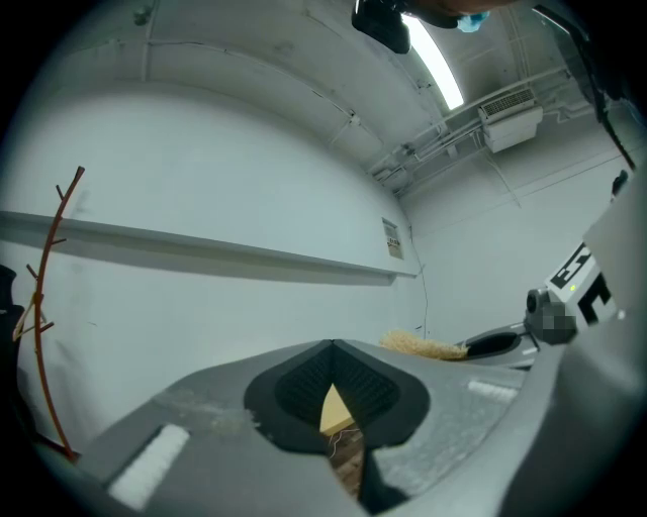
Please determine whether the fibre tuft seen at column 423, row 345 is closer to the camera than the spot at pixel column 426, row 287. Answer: yes
